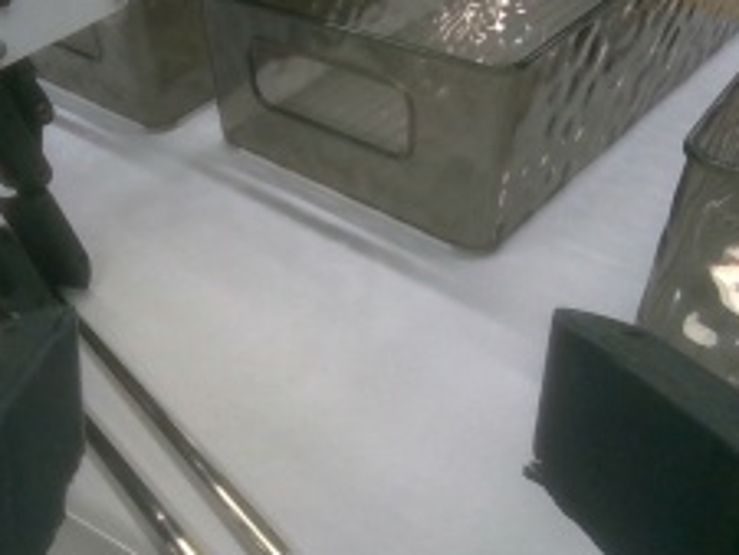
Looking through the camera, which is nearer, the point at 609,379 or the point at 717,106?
the point at 609,379

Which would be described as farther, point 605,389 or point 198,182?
point 198,182

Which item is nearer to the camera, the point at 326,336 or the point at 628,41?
the point at 326,336

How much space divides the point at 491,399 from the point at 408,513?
4.9cm

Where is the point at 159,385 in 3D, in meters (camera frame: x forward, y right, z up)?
(0.235, -0.072, -0.037)

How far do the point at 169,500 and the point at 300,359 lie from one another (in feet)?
0.218

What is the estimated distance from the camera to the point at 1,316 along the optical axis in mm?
253

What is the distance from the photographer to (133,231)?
29.8 centimetres

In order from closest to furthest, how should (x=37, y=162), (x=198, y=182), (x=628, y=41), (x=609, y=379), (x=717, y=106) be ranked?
(x=609, y=379)
(x=717, y=106)
(x=37, y=162)
(x=628, y=41)
(x=198, y=182)

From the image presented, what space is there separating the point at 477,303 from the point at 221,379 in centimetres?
9.5

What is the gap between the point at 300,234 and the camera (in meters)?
0.295

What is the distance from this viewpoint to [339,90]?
277 mm

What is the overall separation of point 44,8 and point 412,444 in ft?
0.532

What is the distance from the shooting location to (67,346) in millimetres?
89

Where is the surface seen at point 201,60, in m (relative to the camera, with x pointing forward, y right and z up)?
(0.358, -0.085, 0.110)

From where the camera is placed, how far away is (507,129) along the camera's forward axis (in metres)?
0.246

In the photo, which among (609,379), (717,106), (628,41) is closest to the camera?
(609,379)

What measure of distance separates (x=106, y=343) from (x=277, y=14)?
14.0cm

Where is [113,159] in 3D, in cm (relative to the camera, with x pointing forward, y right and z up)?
(34.1, -12.7, 5.9)

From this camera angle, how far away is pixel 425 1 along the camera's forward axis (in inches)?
17.29

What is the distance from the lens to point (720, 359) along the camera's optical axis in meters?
0.222

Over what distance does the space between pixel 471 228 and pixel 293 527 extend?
0.130 metres

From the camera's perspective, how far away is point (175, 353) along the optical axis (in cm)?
24.6
